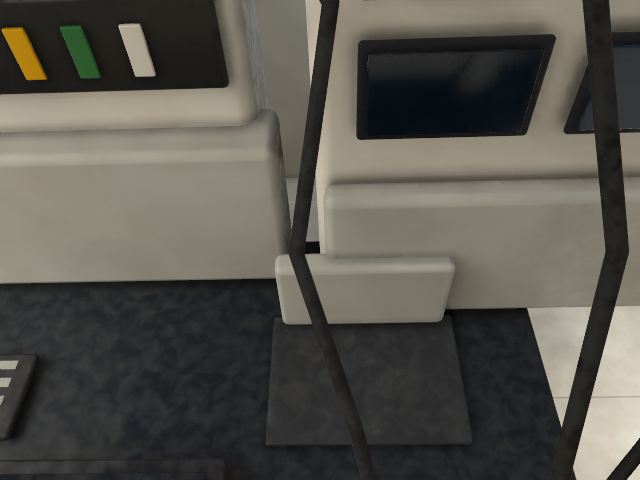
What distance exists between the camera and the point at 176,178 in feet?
4.727

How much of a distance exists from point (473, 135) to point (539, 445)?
0.838 metres

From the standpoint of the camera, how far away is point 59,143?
4.678ft

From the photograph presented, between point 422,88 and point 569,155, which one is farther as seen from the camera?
point 569,155

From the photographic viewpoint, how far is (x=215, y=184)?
1457 millimetres

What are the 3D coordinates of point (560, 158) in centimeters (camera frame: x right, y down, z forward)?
(57.9, -19.6, 131.8)

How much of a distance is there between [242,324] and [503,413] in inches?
31.63

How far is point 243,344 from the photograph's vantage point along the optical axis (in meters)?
1.668

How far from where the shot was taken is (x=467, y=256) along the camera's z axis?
147.8cm

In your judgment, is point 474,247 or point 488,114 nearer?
point 488,114

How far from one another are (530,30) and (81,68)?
0.985 metres

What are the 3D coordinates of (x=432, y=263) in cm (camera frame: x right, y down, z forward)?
(30.1, 6.3, 146.6)

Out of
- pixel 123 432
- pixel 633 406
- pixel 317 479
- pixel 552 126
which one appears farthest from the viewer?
pixel 633 406

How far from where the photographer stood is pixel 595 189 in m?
1.318

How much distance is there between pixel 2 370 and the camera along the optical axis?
5.280 feet

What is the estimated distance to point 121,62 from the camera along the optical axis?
1271 millimetres

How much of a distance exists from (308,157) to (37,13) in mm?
748

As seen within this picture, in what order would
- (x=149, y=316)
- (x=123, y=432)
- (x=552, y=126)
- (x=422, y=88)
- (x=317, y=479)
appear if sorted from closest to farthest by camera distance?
(x=422, y=88) < (x=552, y=126) < (x=317, y=479) < (x=123, y=432) < (x=149, y=316)

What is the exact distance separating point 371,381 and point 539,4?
1.030 m

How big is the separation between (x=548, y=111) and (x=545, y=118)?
0.062ft

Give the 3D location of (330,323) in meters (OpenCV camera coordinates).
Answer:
(0.032, 0.254, 1.666)

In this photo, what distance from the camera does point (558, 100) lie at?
3.911ft

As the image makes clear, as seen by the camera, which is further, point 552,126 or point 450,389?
point 450,389
